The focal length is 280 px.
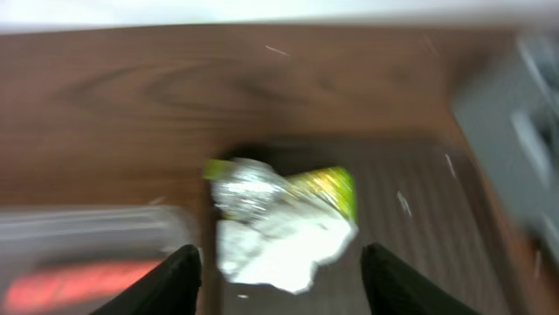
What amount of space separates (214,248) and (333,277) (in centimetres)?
11.5

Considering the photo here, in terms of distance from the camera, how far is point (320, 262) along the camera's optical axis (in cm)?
27.2

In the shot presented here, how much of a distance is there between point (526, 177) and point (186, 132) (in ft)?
1.181

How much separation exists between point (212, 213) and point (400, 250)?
191 millimetres

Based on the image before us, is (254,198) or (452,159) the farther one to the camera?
(452,159)

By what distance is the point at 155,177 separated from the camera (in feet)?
0.954

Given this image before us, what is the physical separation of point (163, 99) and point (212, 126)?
67mm

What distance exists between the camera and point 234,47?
36.3 centimetres

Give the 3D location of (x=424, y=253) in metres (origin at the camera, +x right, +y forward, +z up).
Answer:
(0.144, 0.286, -0.096)

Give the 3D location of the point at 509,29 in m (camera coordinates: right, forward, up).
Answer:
(0.348, 0.429, 0.196)

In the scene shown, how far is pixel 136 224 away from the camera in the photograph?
26.9 centimetres

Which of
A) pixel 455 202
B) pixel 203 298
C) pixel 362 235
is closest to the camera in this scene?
pixel 203 298

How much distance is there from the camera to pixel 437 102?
0.363 meters

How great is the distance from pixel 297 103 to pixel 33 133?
0.286 m

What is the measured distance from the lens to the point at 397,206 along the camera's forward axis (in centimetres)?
30.1

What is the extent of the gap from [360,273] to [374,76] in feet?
0.794

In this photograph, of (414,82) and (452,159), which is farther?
(414,82)

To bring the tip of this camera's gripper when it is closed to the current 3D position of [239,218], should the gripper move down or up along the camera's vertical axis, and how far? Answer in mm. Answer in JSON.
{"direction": "down", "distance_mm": 23}

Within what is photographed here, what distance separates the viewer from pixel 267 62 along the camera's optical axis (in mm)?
360

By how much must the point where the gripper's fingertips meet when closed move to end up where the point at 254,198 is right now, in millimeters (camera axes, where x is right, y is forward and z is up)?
(-25, 178, -5)

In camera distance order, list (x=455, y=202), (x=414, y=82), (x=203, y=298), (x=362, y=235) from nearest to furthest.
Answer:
1. (x=203, y=298)
2. (x=362, y=235)
3. (x=455, y=202)
4. (x=414, y=82)

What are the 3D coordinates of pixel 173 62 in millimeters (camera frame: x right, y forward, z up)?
(-133, 346, 117)

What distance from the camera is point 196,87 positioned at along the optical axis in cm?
33.6

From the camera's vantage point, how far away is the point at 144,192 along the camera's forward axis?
0.929 feet

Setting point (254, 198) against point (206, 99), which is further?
point (206, 99)

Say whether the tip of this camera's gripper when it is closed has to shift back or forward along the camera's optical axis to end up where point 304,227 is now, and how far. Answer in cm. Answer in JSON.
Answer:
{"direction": "forward", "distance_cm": 17.2}

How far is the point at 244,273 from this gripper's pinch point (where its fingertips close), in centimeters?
17.4
